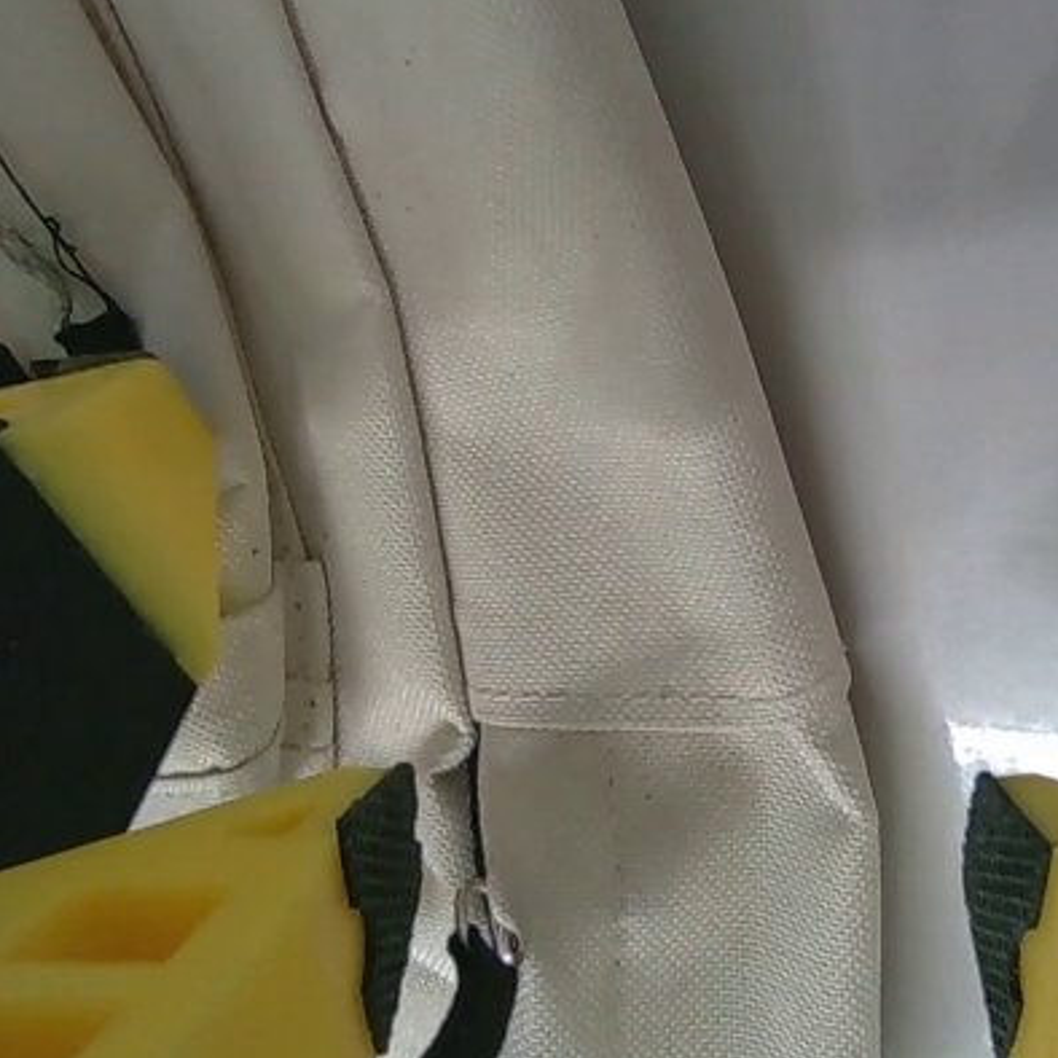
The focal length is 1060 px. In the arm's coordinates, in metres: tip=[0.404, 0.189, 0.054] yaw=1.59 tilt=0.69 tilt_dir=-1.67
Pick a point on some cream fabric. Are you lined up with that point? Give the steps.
Cream fabric: at (323, 28)
Going straight down, the gripper lands at: (916, 629)
Offset right in the picture ≈ -0.069 m
Offset up in the picture ≈ 0.064 m
Picture right, in the arm's axes = (cos(yaw), sin(yaw)) = (cos(1.59), sin(1.59)) = (-0.019, 1.000)
Picture up, in the arm's axes = (-sin(yaw), cos(yaw)) = (-1.000, -0.019)
Move = offset right × picture right + offset up × picture up = -0.069 × (-0.019, 1.000) + 0.064 × (-1.000, -0.019) = (-0.063, -0.070) m
Goal = tip + move = (0.404, 0.189) + (-0.063, -0.070) = (0.341, 0.119) m
Length of the move = √((-0.063)² + (-0.070)²) = 0.094 m
Lined up (within 0.02 m)? 0.094 ≥ 0.02, so no
